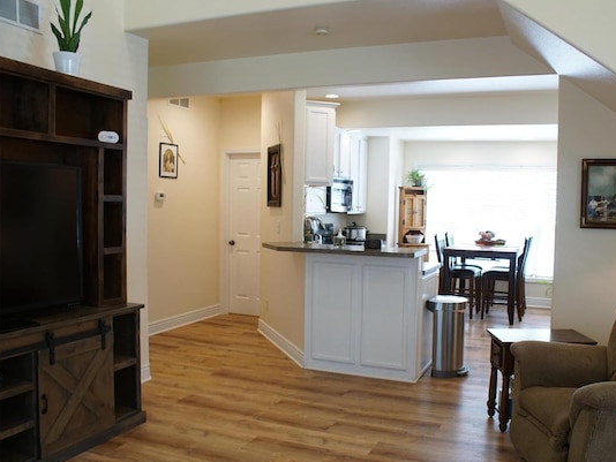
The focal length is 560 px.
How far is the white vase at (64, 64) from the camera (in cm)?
315.2
